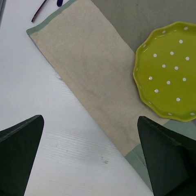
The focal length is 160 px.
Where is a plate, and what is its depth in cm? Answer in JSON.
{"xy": [181, 71], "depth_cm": 32.5}
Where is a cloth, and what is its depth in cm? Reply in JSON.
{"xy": [98, 78], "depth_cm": 33.2}
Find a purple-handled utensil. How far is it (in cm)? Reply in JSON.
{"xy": [38, 12], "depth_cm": 33.8}
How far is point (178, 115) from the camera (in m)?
0.32
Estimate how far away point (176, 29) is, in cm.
32.1
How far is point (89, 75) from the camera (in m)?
0.33
